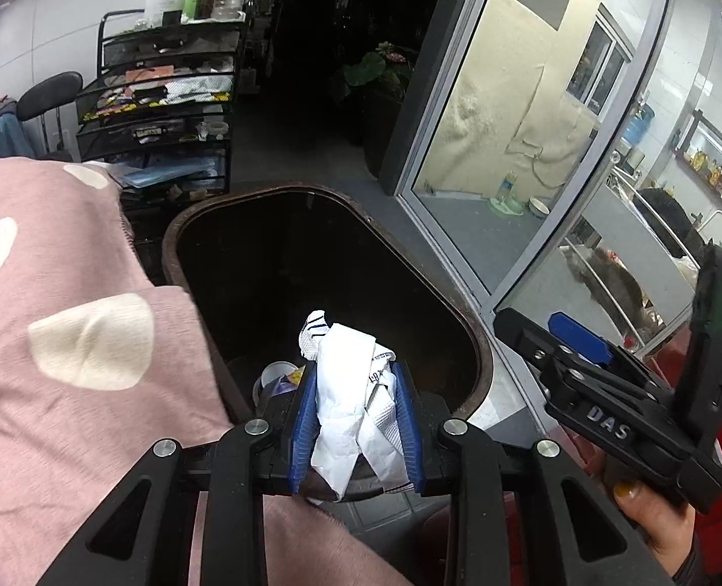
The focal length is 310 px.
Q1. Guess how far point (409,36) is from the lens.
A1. It's 73.0 inches away.

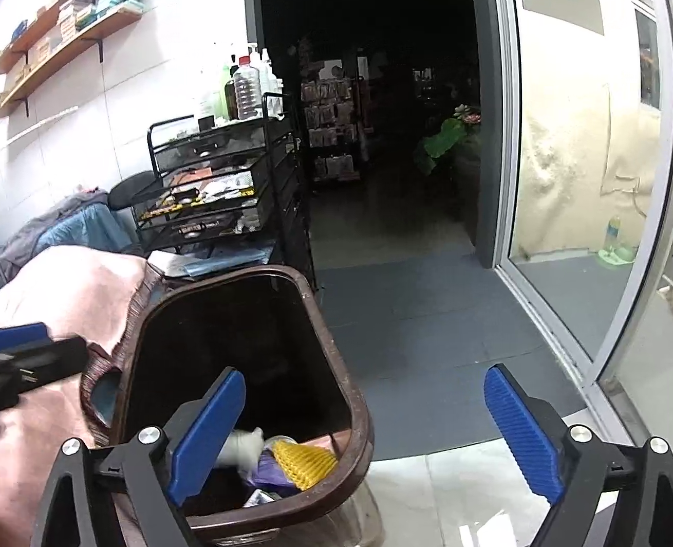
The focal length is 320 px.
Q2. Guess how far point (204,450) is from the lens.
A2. It's 3.0 inches away.

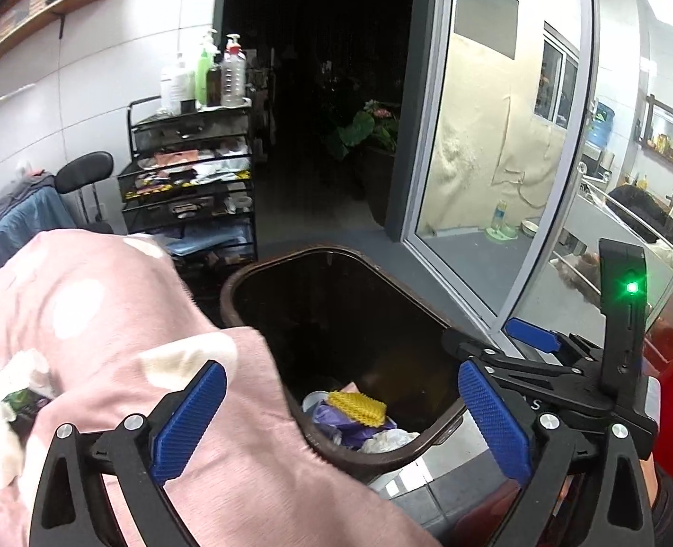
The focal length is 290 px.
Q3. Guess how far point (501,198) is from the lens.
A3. It's 69.5 inches away.

